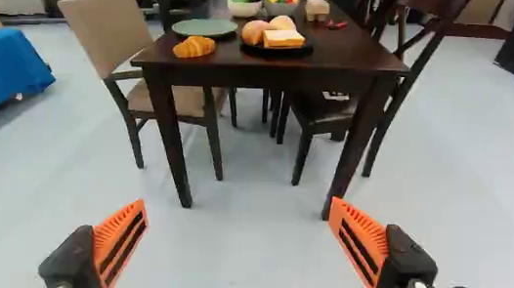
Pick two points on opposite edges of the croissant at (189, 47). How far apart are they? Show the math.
Physical size ~ 12.7 cm
Opposite edges: (173, 47), (215, 47)
Size in pixels = 215 - 173 = 42 px
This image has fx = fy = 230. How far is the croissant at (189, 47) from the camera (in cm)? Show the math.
Distance from the camera = focal length * physical size / size in pixels = 230 * 12.7 / 42 = 69.5 cm
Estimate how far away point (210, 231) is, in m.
1.062
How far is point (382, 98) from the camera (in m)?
0.676
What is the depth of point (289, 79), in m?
0.679
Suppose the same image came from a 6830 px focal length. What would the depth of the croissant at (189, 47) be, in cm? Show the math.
Distance from the camera = focal length * physical size / size in pixels = 6830 * 12.7 / 42 = 2065.3 cm
